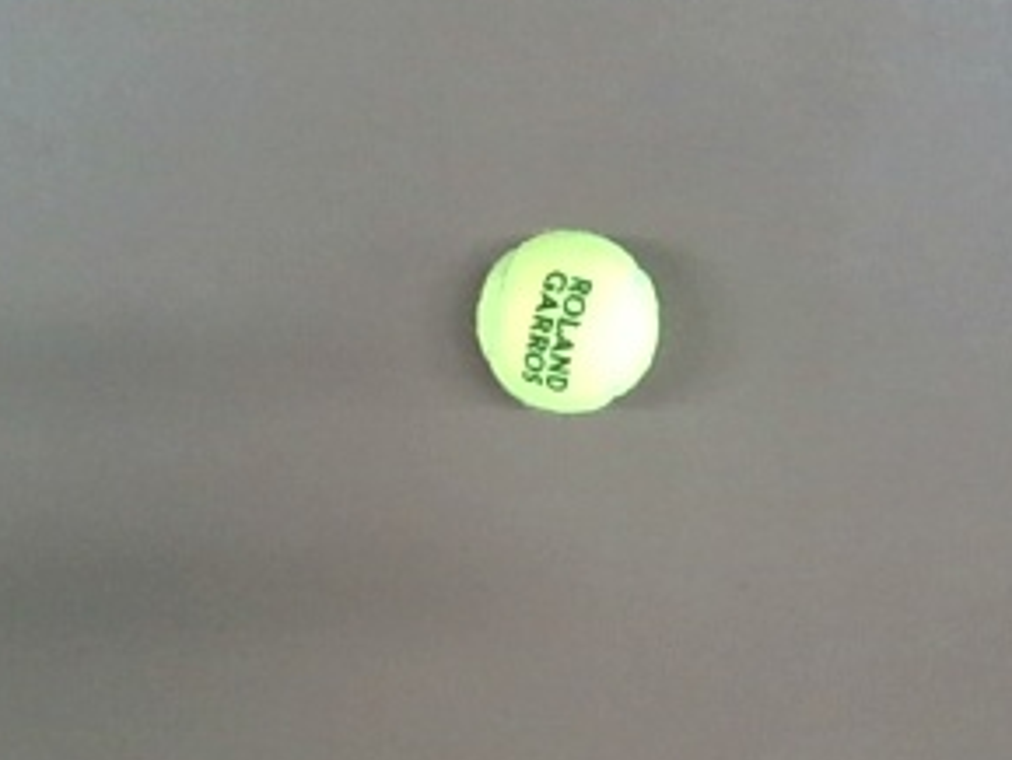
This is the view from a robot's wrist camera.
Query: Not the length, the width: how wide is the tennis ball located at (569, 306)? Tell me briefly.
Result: The width across the tennis ball located at (569, 306) works out to 7 centimeters.
